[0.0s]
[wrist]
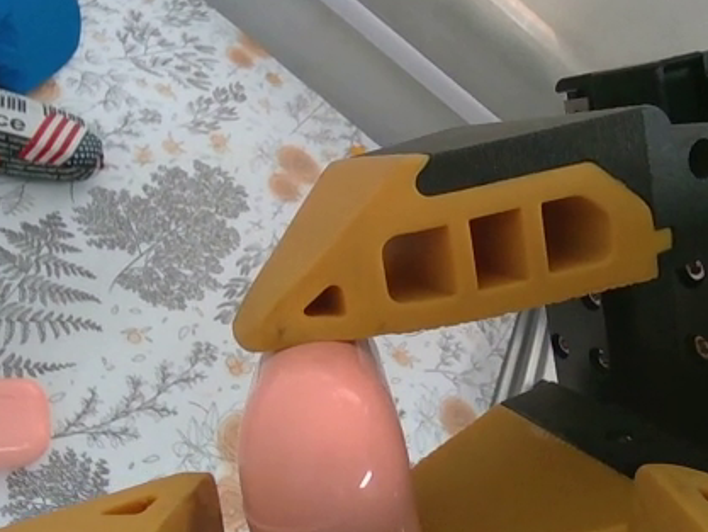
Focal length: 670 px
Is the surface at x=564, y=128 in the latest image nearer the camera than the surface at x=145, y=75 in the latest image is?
Yes
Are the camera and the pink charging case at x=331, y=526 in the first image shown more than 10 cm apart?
No
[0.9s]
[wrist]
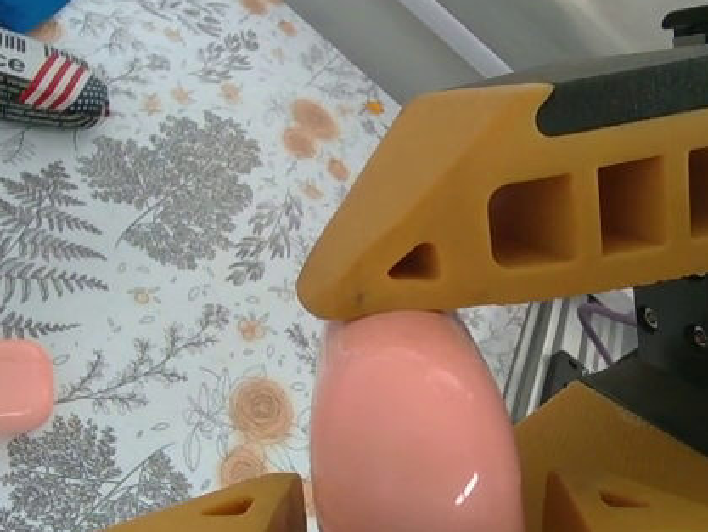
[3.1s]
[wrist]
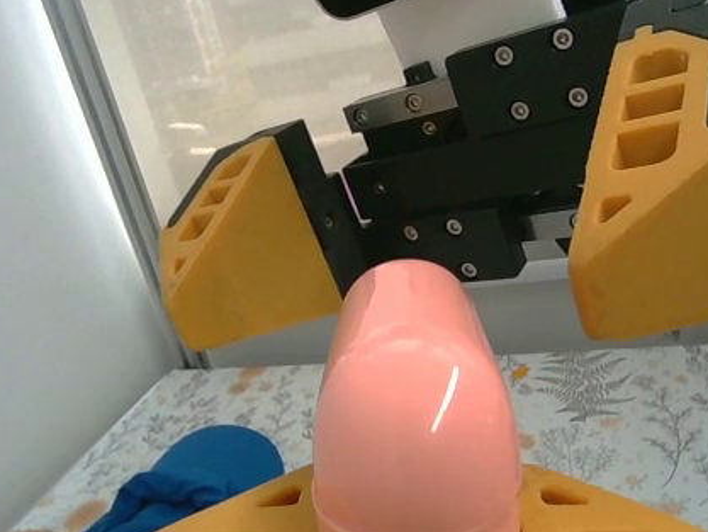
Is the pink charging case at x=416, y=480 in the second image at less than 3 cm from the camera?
No
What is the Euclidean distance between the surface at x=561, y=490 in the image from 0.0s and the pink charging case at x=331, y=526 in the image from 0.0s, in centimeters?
approx 5.7 cm
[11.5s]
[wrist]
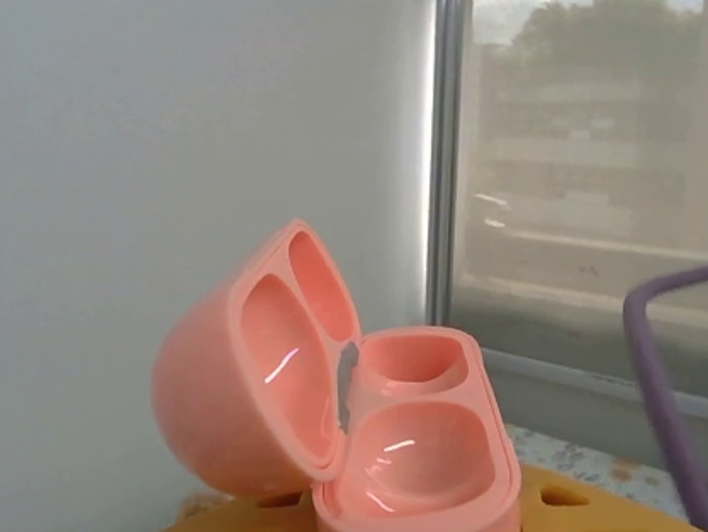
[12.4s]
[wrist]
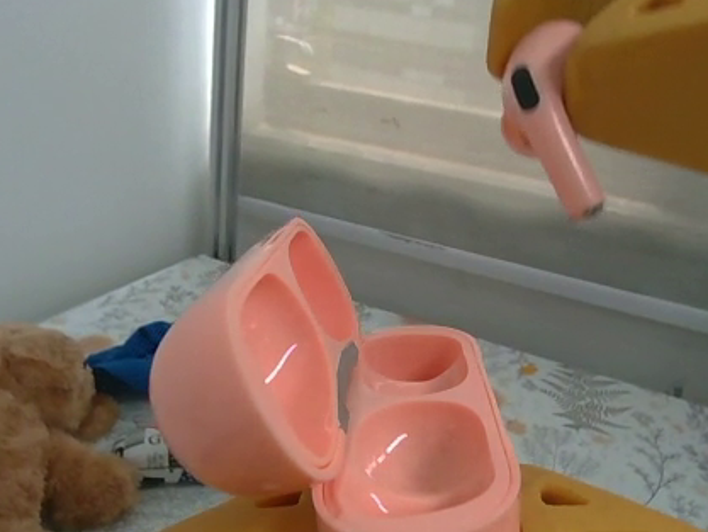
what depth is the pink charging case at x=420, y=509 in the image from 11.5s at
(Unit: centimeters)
Its depth is about 6.7 cm.
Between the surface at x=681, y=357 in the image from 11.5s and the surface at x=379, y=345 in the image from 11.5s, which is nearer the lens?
The surface at x=379, y=345 in the image from 11.5s is nearer the lens.
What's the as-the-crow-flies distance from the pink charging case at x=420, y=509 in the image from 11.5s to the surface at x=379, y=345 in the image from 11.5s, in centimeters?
About 3.1 cm apart.
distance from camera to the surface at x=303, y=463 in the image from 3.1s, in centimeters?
Estimated at 66.6 cm.
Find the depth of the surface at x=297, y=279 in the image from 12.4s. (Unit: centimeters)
Its depth is about 9.4 cm.
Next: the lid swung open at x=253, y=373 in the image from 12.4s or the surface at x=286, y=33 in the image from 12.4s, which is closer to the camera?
Closer: the lid swung open at x=253, y=373 in the image from 12.4s
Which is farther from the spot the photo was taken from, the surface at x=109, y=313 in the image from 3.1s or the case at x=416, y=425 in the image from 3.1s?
Farther: the surface at x=109, y=313 in the image from 3.1s
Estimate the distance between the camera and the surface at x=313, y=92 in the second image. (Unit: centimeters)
Roughly 60.1 cm from the viewpoint.
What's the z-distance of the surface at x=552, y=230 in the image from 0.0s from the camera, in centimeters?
About 10.4 cm.
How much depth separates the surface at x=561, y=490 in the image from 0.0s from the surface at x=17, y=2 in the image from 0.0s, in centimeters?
by 37.4 cm
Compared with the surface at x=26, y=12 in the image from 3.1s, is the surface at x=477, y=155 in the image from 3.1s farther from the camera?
No
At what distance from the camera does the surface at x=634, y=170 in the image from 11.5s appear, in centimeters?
The depth is 87.9 cm.
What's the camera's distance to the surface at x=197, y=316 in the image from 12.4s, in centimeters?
Estimated at 6.6 cm.
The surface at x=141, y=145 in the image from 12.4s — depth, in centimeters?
It's about 85.1 cm away.
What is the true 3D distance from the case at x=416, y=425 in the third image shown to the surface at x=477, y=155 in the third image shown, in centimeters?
It comes to 13.6 cm.
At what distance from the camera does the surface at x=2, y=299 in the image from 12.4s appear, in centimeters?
That's 73.6 cm.
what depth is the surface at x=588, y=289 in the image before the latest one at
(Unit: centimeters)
Around 94.8 cm.
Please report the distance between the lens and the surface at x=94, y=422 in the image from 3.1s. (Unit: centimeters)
The surface at x=94, y=422 in the image from 3.1s sits about 85.0 cm away.
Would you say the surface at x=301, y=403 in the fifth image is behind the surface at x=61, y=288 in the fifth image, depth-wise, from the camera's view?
No
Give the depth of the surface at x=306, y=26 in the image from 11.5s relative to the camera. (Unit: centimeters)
About 79.4 cm from the camera.
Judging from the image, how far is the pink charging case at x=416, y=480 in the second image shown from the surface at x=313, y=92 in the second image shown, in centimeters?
Best guess: 56.8 cm.
